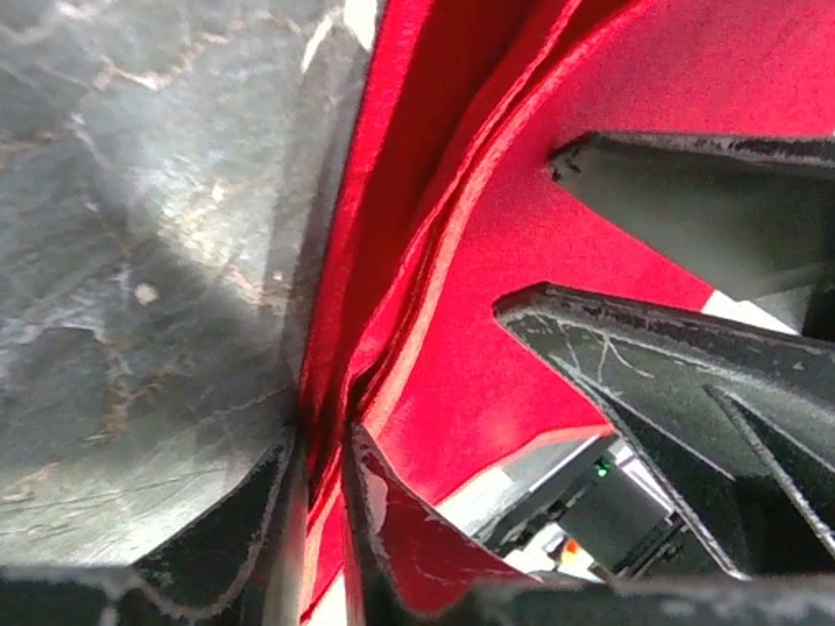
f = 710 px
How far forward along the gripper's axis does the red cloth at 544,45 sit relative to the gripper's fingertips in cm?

2.0

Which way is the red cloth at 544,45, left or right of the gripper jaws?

right

